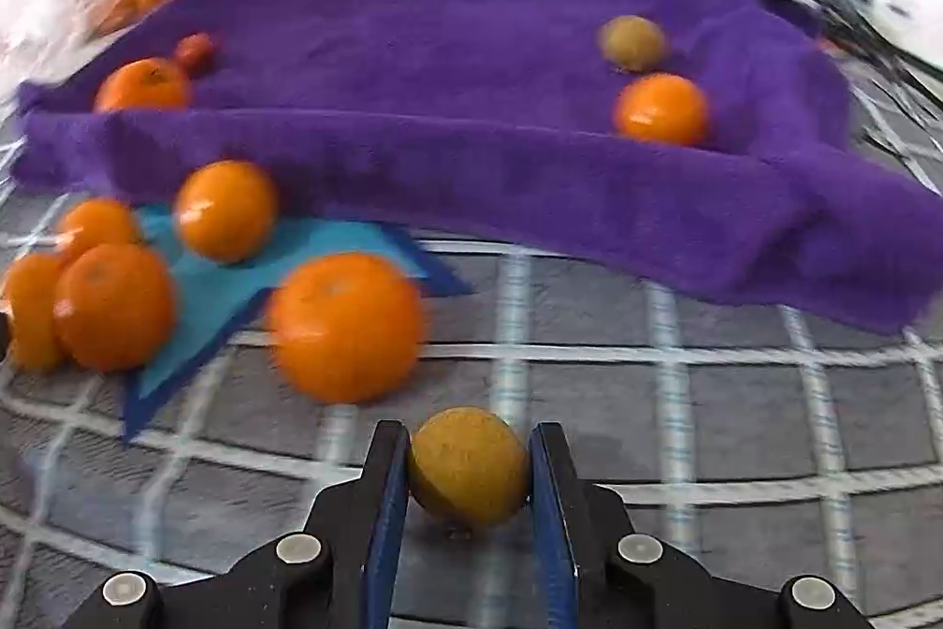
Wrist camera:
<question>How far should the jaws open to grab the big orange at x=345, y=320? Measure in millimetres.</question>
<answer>38</answer>
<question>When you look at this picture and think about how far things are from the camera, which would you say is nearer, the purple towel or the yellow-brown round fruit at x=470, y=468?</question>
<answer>yellow-brown round fruit</answer>
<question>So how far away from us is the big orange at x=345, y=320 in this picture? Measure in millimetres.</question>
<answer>134</answer>
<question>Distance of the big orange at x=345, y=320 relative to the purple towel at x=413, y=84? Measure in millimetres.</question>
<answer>148</answer>
